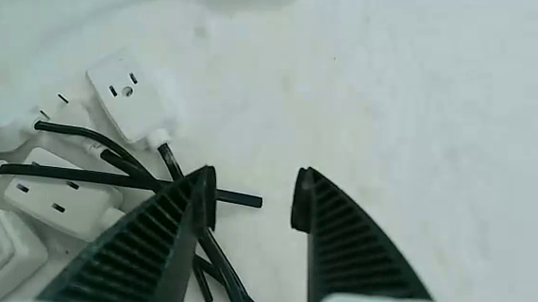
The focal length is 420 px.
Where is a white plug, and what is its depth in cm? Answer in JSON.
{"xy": [132, 100], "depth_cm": 20.7}
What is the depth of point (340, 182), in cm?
20.1
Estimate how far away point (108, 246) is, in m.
0.096
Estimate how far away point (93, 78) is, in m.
0.213
